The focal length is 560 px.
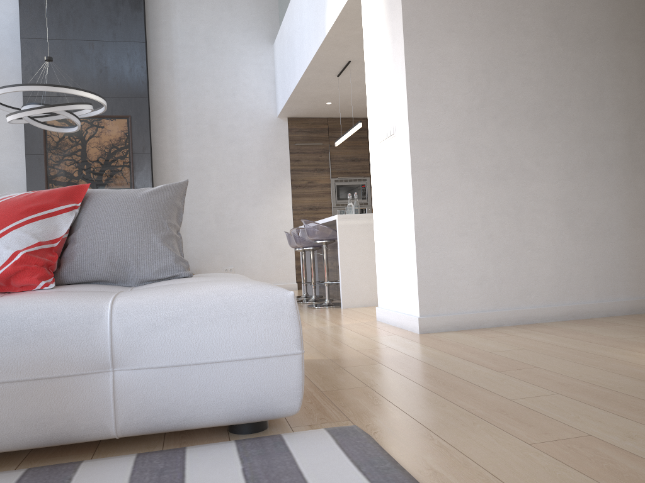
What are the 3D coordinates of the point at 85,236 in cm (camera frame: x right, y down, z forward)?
(-89, -2, 209)

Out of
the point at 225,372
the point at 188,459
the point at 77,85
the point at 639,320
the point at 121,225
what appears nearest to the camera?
the point at 188,459

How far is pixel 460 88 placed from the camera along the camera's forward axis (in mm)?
3423

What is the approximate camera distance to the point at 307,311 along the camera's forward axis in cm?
493

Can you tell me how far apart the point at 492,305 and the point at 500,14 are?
71.8 inches

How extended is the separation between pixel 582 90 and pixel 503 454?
300 centimetres

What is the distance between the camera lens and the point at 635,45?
3730 millimetres

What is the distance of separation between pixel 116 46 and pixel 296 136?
265 cm

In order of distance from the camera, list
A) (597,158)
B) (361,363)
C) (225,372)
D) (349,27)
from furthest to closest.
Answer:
(349,27), (597,158), (361,363), (225,372)

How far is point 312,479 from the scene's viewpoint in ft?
4.01

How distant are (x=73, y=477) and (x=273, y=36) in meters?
7.61

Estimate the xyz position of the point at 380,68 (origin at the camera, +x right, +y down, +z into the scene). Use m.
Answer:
(0.39, -1.17, 3.77)

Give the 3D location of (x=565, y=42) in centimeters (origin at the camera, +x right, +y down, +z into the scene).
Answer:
(157, -129, 361)

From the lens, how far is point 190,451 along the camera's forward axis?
4.75 ft

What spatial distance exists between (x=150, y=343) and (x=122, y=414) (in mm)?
194

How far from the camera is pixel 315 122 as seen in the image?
26.8 feet

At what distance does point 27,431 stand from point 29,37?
23.1ft

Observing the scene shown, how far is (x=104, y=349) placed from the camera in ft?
4.69

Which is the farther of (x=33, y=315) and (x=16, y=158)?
(x=16, y=158)

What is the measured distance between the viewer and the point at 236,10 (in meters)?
7.95

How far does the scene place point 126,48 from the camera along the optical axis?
287 inches

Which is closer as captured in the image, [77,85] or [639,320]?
[639,320]

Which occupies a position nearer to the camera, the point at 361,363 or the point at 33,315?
the point at 33,315
